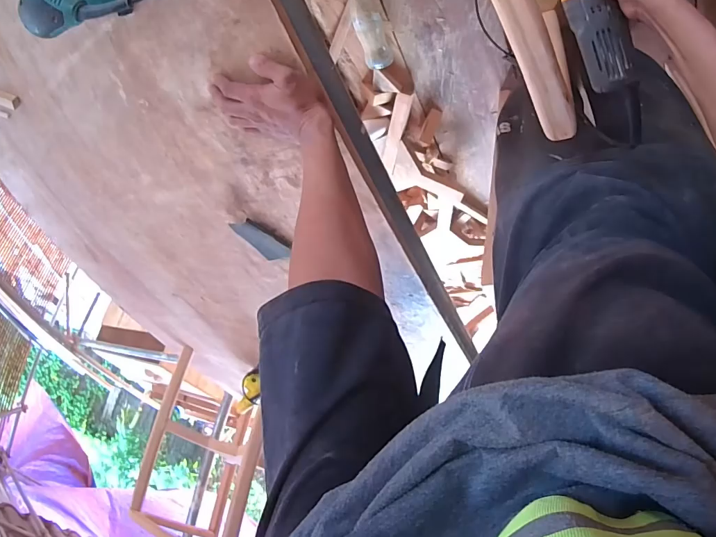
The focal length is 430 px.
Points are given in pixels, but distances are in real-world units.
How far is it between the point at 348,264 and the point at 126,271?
0.957 metres

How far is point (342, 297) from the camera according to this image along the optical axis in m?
0.345

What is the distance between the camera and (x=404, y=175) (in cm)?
142.0

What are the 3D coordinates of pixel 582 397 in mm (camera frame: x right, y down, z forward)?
(78, 49, 134)

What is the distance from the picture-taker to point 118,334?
8.481 feet

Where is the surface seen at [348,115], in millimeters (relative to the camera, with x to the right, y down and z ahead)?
(-16, -198, 532)

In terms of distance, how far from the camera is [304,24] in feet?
1.465

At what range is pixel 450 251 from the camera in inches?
67.44

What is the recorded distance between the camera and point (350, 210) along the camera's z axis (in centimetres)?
41.8

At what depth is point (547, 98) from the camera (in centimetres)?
45.3

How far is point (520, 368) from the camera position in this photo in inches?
10.01

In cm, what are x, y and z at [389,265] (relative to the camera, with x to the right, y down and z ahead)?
(5.4, -0.5, 72.7)

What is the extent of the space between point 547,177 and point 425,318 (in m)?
0.388

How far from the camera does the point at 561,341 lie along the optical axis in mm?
250

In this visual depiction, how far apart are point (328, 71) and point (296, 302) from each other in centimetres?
30.4

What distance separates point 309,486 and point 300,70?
0.412 m

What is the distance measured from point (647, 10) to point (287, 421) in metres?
0.447

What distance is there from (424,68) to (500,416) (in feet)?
3.977

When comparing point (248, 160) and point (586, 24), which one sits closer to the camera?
point (586, 24)
